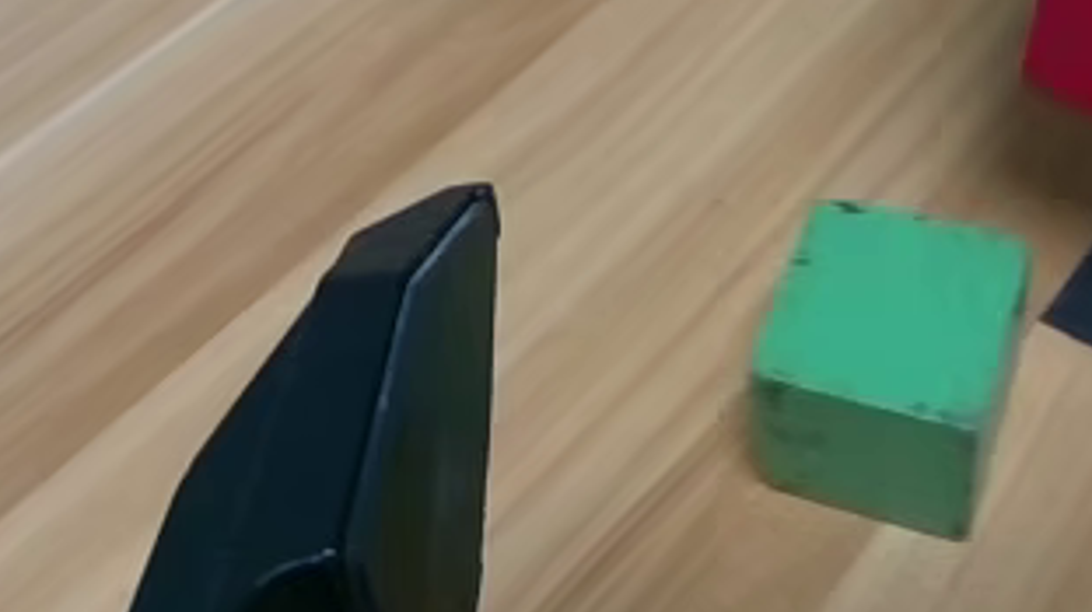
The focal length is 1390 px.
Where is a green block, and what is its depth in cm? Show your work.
Pixel: (894, 361)
Endpoints: (846, 508), (919, 216)
Size in pixels = sqrt((919 - 846)**2 + (508 - 216)**2) = 301 px
Physical size ~ 5.4 cm
Depth = focal length * physical size / size in pixels = 1390 * 5.4 / 301 = 24.9 cm
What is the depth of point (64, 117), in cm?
33.8
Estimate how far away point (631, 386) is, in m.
0.281
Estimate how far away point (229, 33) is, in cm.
35.3
